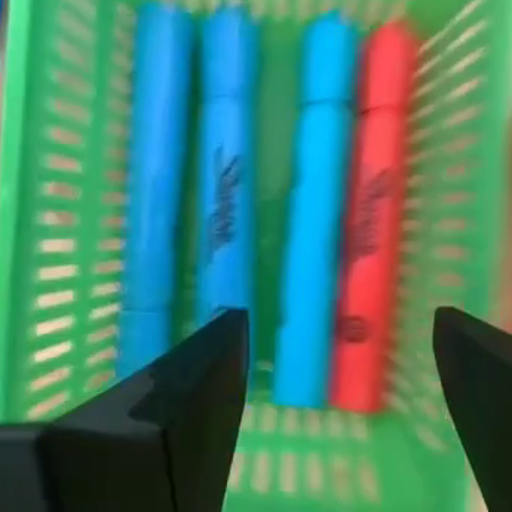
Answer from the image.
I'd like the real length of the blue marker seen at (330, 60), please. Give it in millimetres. 117 millimetres
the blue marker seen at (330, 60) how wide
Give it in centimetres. 1.6 centimetres
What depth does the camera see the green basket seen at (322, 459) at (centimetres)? 13.1 centimetres
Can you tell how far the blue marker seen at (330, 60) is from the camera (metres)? 0.140 metres
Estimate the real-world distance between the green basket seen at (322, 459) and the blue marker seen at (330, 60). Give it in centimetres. 11.3 centimetres
